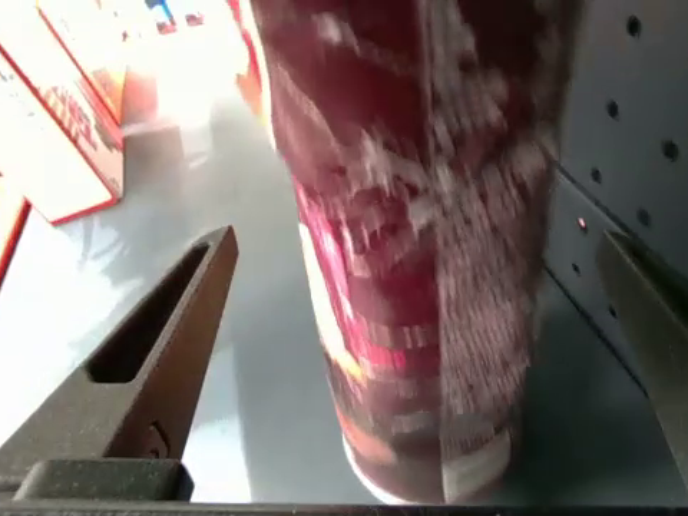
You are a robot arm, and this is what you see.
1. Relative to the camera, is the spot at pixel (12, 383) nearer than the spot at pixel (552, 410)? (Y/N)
N
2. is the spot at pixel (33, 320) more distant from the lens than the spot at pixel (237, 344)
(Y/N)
Y
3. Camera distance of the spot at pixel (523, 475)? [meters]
~0.171 meters
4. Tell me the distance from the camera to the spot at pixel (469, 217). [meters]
~0.078 meters
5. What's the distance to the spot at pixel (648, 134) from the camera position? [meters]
~0.125 meters
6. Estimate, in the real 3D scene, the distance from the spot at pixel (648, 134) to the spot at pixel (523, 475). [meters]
~0.128 meters
